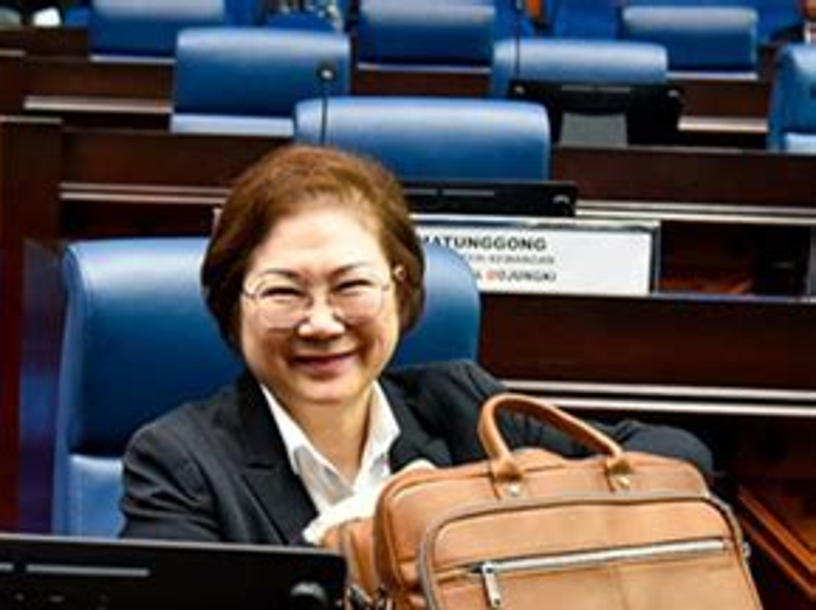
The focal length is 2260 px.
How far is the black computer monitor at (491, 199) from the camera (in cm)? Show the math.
Endpoints: (406, 199), (577, 199)
Physical span: about 24.0 cm
Span in pixels = 577 - 406 = 171 px
Depth = focal length * physical span / span in pixels = 2260 * 24.0 / 171 = 317.2 cm
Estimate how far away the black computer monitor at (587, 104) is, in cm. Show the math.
Endpoints: (509, 96), (682, 98)
Physical span: about 35.8 cm
Span in pixels = sqrt((682 - 509)^2 + (98 - 96)^2) = 173 px
Depth = focal length * physical span / span in pixels = 2260 * 35.8 / 173 = 467.7 cm
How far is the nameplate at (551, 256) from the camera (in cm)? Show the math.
Endpoints: (420, 237), (656, 243)
Physical span: about 31.9 cm
Span in pixels = sqrt((656 - 420)^2 + (243 - 237)^2) = 236 px
Depth = focal length * physical span / span in pixels = 2260 * 31.9 / 236 = 305.5 cm
